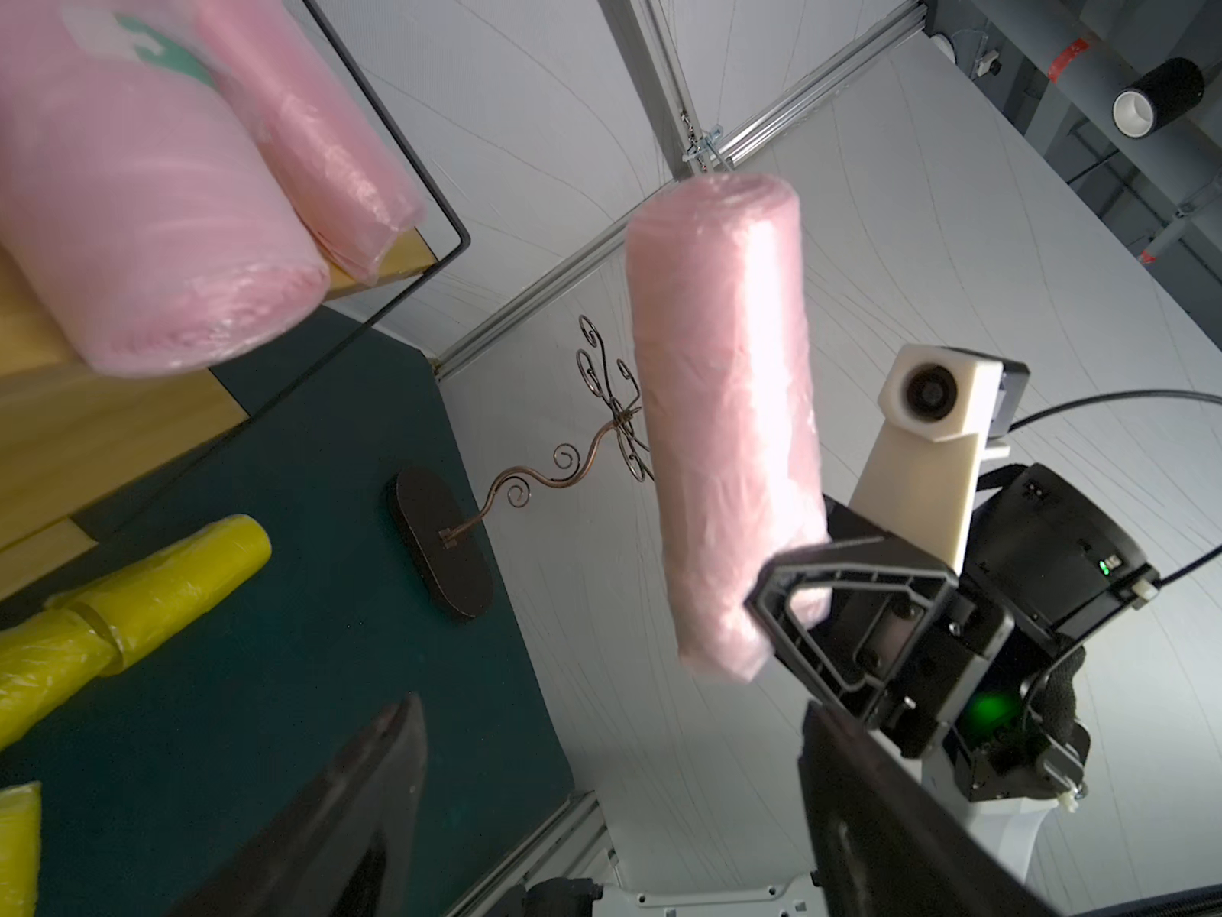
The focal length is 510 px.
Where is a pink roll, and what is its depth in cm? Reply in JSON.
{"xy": [722, 345], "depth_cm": 12.5}
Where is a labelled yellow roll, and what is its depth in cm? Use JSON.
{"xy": [147, 600], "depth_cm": 35.7}
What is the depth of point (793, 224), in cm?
12.5
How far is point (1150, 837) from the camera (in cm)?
51.7
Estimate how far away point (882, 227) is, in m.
0.738
